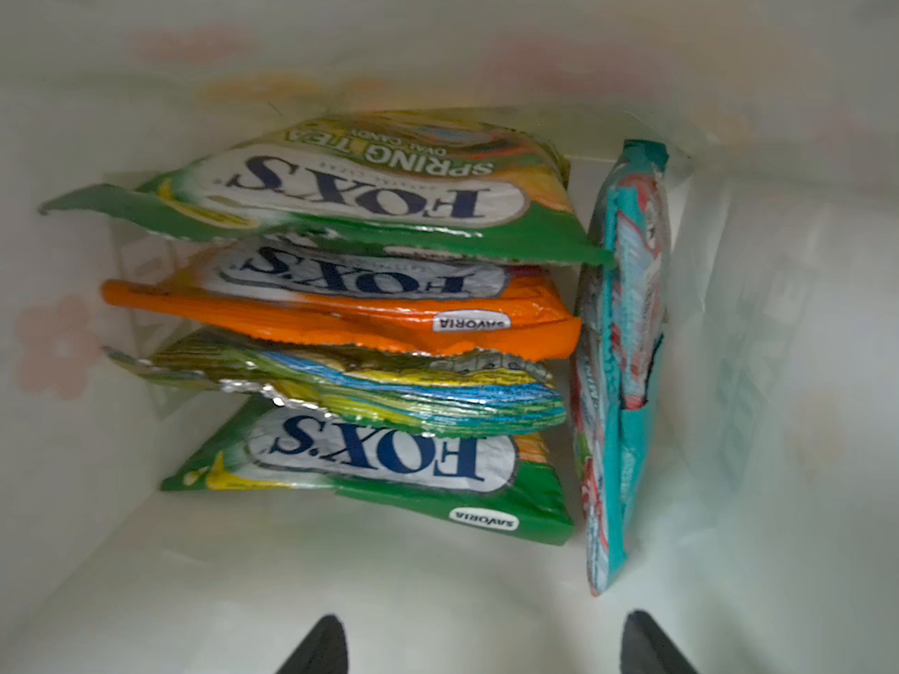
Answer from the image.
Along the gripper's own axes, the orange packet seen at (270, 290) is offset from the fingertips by 2.6 inches to the left, 1.7 inches up and 3.1 inches forward.
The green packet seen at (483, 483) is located 2.8 inches from the end effector's fingertips.
